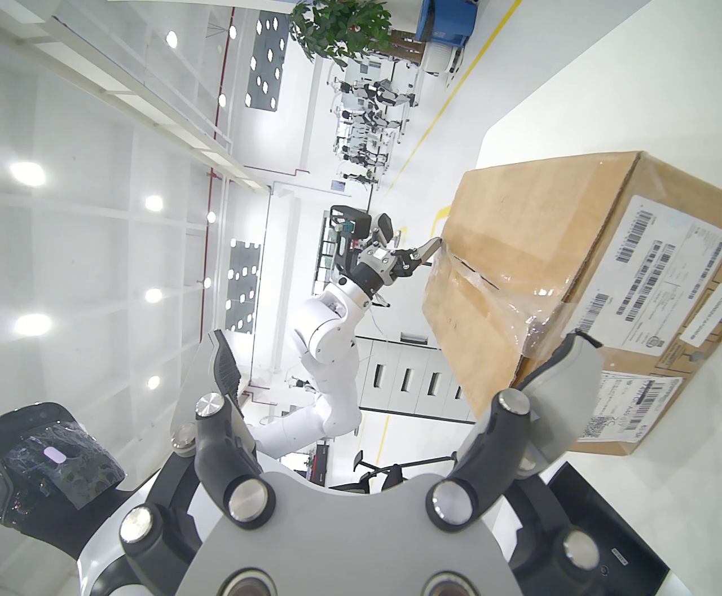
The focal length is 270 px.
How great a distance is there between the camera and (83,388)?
363.5 centimetres

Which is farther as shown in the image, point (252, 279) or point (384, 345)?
point (252, 279)

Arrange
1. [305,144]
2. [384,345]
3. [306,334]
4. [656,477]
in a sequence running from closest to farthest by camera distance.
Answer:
[656,477], [306,334], [384,345], [305,144]

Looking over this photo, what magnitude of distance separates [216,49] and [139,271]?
439.4 centimetres

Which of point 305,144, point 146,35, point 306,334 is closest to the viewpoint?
point 306,334

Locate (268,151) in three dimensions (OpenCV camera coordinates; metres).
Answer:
(-2.021, -3.093, 5.791)

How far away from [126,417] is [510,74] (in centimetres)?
646.7

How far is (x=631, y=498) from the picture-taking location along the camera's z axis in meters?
0.263

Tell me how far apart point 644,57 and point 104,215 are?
208.95 inches

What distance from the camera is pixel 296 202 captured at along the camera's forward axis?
586.5 centimetres

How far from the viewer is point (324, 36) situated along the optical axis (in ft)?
7.978

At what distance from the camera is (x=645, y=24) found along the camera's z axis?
299 mm

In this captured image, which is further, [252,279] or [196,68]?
[252,279]

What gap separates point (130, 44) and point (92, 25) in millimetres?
556

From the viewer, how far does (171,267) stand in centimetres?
498.2

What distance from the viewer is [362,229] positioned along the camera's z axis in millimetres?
403

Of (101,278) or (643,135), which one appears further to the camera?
(101,278)

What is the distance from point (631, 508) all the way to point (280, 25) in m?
7.812

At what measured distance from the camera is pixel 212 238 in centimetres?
590.4

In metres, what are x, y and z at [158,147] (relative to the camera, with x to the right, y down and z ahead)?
(-3.359, -2.449, 4.329)

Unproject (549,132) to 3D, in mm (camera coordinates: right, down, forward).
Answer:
(334, -295, 480)

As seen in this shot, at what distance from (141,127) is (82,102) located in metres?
0.873

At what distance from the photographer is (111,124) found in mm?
3551
